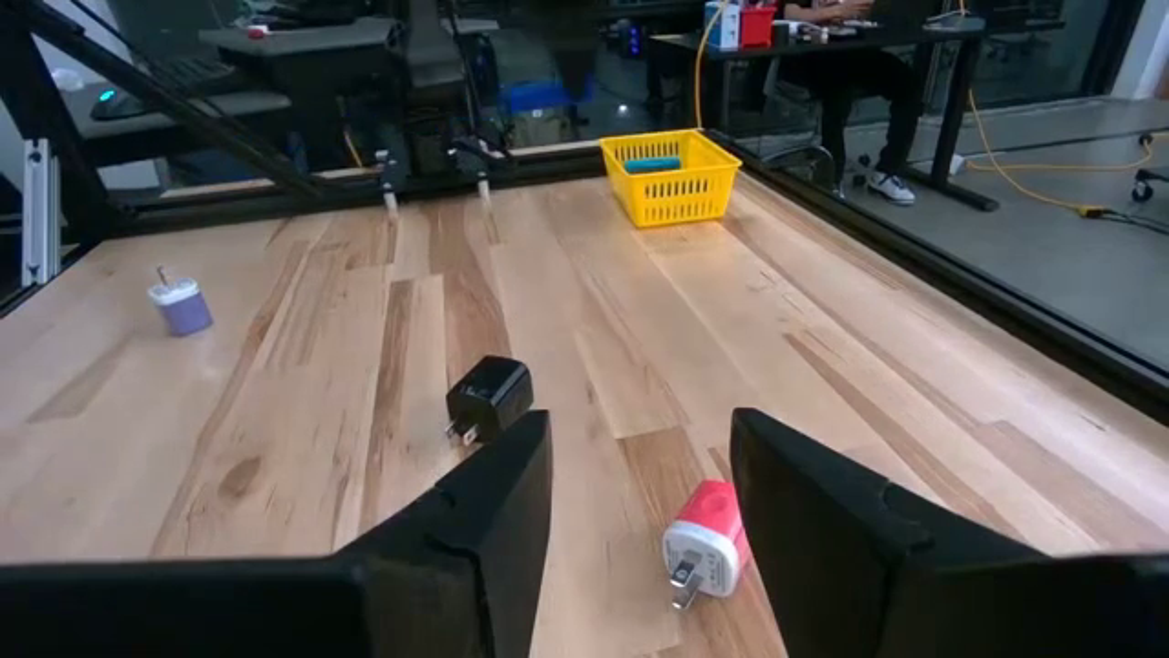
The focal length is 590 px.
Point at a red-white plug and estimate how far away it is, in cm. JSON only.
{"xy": [704, 540], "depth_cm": 22.0}
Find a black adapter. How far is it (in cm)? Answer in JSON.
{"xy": [488, 399], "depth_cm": 30.8}
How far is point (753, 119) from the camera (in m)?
3.407
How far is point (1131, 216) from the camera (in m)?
3.045
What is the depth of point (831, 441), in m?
0.311
